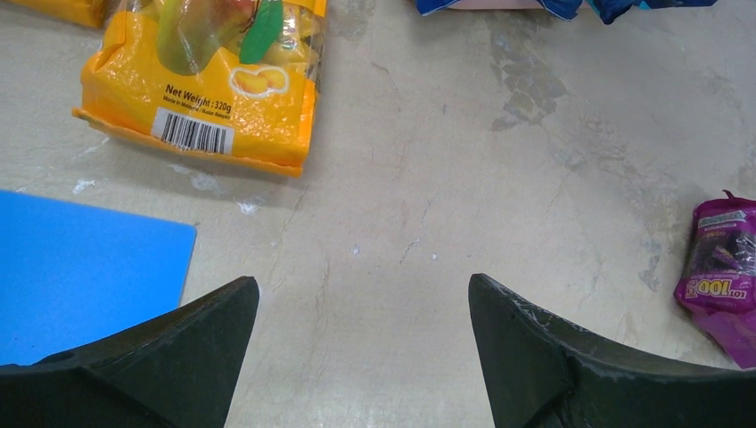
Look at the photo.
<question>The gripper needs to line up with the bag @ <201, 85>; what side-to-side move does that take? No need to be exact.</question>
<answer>10 centimeters left</answer>
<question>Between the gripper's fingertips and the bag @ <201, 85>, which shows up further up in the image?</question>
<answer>the bag @ <201, 85></answer>
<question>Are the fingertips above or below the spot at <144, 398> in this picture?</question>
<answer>above</answer>
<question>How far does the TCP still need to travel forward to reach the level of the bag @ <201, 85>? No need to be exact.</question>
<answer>13 centimeters</answer>
